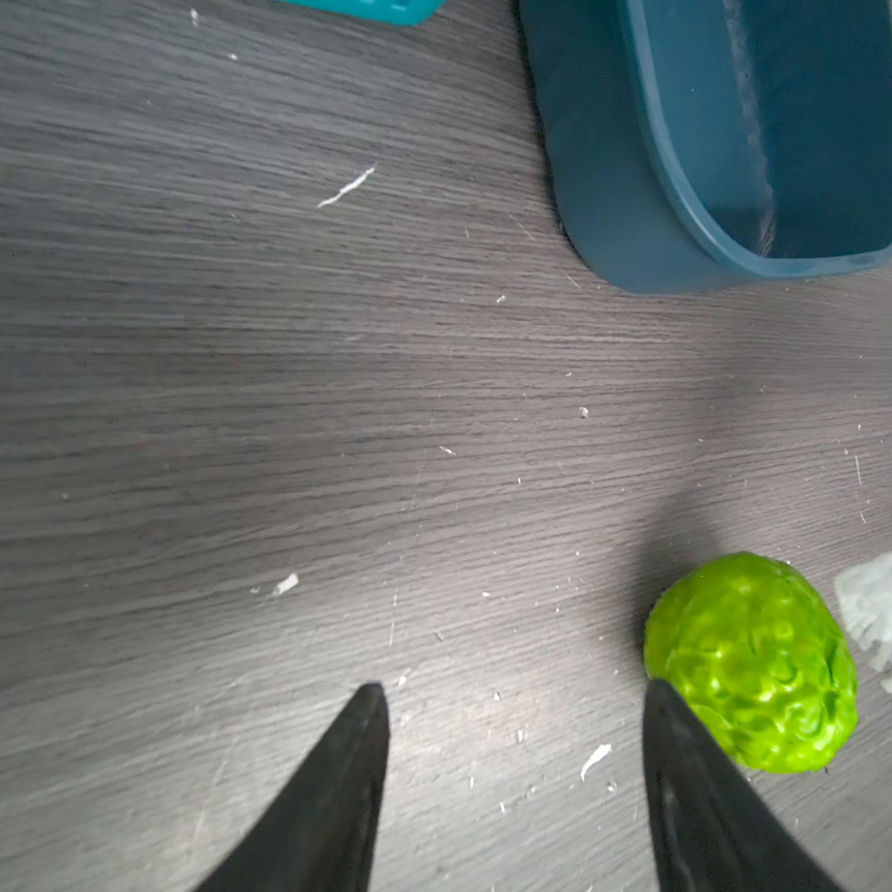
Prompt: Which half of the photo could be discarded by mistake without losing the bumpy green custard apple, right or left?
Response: Left.

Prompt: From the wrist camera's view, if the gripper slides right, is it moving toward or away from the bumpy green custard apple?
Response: Toward.

